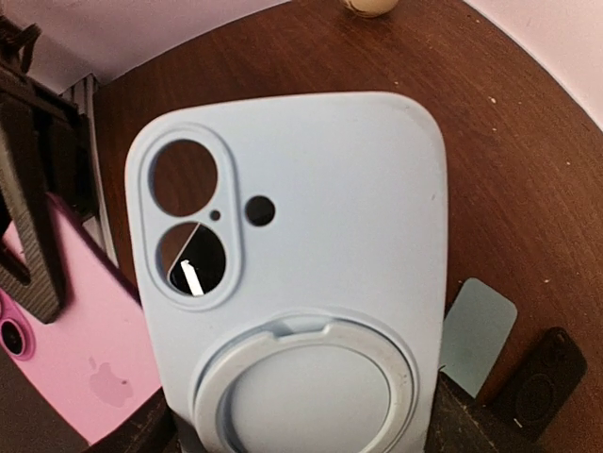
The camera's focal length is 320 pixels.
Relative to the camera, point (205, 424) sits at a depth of 6.7 centimeters.
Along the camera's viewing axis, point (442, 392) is 7.8 centimeters out.
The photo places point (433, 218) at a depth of 6.8 centimeters.
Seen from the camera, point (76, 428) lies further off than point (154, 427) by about 2.3 centimeters.
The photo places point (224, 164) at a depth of 6.4 centimeters.
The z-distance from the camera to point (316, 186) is 6.6 centimeters.
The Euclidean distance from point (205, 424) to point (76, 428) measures 7.5 centimeters.
